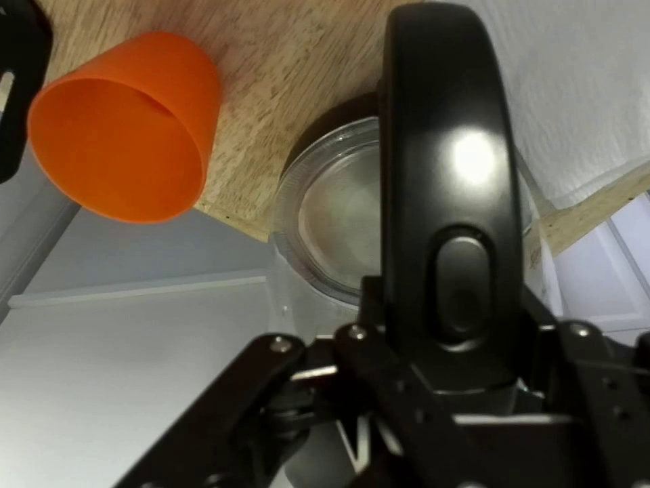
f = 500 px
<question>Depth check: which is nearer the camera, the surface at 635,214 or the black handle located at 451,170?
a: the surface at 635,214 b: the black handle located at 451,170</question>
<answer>b: the black handle located at 451,170</answer>
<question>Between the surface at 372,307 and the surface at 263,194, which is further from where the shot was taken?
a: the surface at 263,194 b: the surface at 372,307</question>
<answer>a: the surface at 263,194</answer>
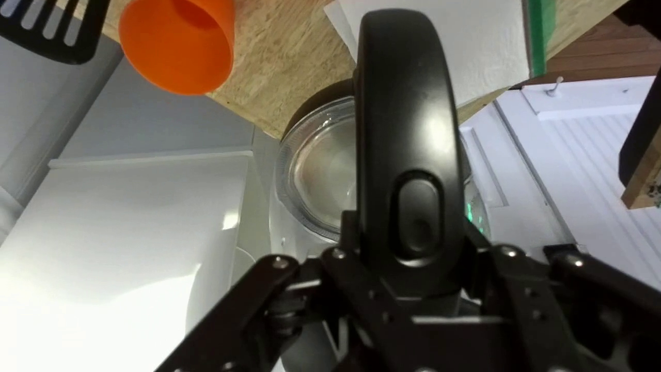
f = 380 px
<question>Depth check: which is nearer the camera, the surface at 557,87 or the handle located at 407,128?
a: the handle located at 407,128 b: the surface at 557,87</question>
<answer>a: the handle located at 407,128</answer>
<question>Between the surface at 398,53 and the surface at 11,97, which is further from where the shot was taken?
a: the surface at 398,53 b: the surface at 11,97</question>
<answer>b: the surface at 11,97</answer>
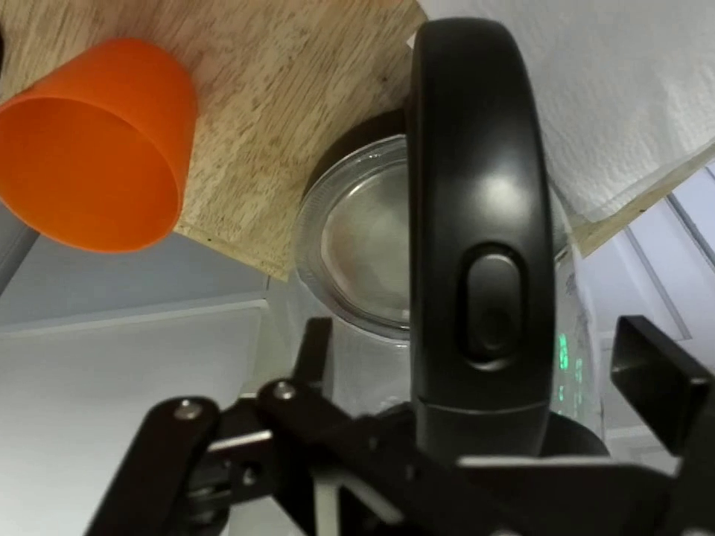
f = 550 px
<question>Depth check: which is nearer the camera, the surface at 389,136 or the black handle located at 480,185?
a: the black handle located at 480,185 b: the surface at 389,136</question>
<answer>a: the black handle located at 480,185</answer>
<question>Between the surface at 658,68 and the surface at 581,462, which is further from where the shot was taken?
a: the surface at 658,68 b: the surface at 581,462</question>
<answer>a: the surface at 658,68</answer>
